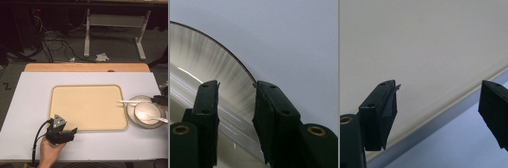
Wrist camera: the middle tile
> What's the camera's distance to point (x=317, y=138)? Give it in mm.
70 millimeters
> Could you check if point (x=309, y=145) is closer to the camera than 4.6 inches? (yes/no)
yes
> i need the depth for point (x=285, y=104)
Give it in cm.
8.7 centimeters
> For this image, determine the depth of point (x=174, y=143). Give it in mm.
61 millimeters
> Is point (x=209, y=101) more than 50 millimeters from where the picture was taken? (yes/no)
yes
